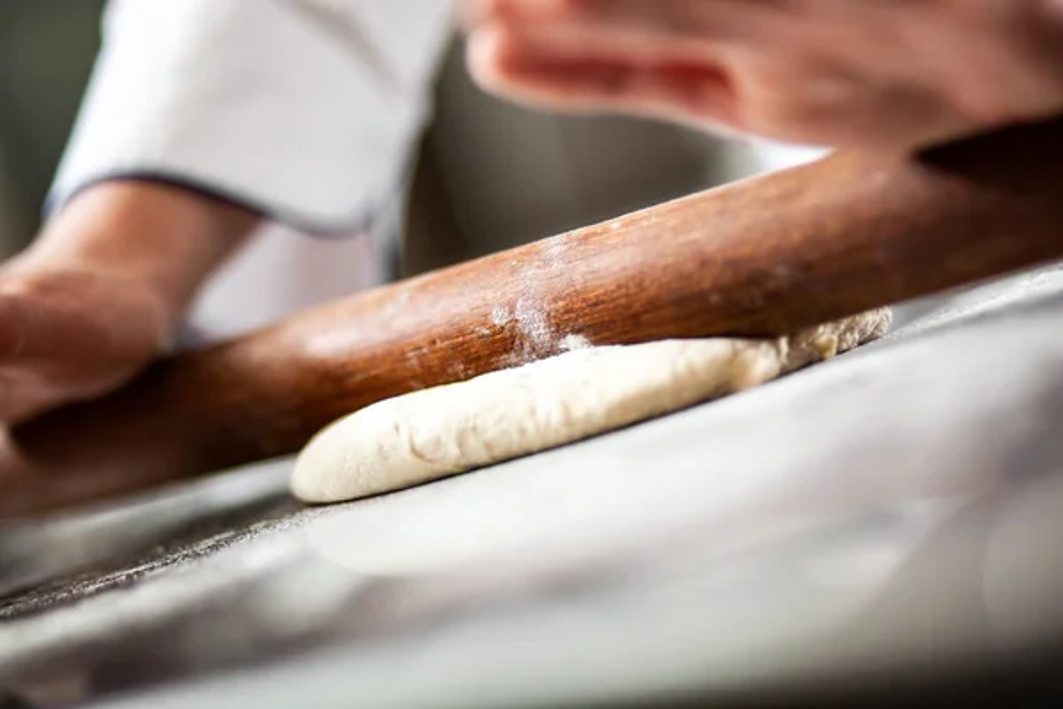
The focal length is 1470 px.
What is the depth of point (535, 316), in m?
0.490
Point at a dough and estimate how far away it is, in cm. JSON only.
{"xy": [546, 406], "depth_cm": 47.5}
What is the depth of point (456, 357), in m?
0.514
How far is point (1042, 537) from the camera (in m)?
0.315
